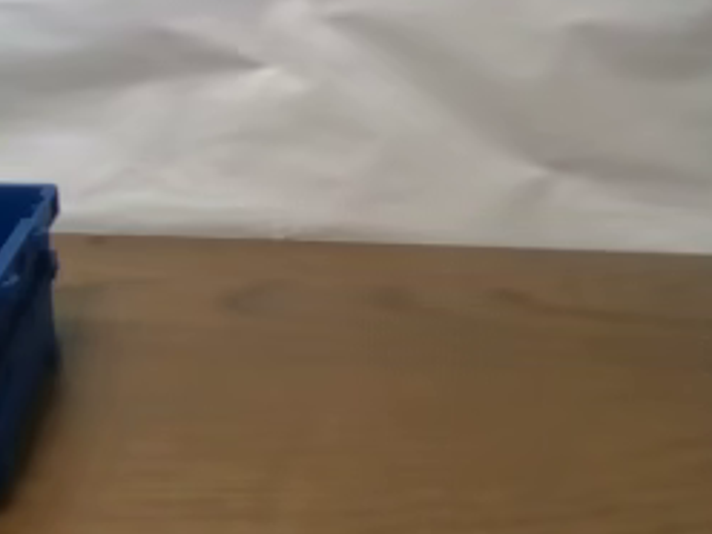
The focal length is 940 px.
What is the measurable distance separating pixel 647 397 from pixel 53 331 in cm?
30.3

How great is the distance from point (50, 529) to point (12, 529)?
14mm

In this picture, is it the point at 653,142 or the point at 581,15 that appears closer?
the point at 581,15

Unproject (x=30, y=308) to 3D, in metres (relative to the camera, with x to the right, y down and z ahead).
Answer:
(-0.145, 0.019, 0.413)

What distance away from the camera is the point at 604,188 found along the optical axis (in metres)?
0.640

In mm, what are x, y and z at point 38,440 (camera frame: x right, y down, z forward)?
(-142, 78, 410)

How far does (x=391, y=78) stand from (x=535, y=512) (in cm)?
29.6

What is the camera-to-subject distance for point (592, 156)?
628mm

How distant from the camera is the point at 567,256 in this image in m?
0.651

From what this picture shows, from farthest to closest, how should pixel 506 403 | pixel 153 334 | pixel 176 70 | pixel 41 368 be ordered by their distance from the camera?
1. pixel 176 70
2. pixel 153 334
3. pixel 506 403
4. pixel 41 368

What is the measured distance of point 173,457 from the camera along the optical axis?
0.406 m

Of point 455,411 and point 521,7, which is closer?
point 455,411

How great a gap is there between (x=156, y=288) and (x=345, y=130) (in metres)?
0.153

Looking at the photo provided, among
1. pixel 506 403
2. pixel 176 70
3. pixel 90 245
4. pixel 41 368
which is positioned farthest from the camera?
pixel 90 245

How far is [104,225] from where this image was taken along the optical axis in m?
0.610

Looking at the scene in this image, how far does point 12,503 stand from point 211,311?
188 millimetres

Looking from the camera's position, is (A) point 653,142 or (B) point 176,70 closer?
(B) point 176,70

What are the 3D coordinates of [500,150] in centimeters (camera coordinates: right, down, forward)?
(9.2, -7.3, 61.7)

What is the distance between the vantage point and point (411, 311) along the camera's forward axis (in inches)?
21.84

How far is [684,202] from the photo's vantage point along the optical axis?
651mm

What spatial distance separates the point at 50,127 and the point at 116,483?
0.883 ft

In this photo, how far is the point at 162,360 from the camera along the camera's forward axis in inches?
18.91

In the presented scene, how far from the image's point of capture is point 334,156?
604mm
